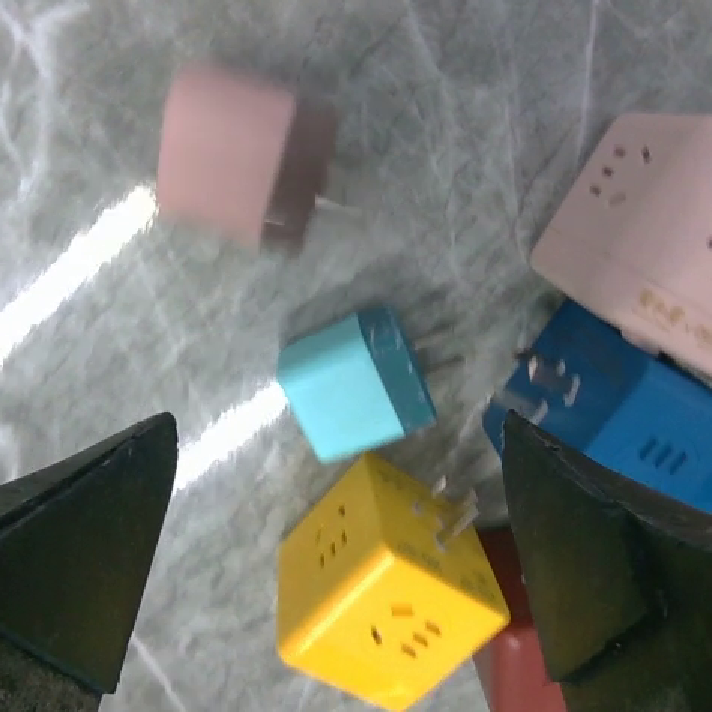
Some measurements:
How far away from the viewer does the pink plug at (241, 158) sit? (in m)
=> 0.144 m
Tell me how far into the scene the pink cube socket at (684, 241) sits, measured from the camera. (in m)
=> 0.154 m
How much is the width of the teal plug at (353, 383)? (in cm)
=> 4.4 cm
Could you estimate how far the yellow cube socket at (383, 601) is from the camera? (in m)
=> 0.191 m
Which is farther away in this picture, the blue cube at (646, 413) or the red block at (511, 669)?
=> the red block
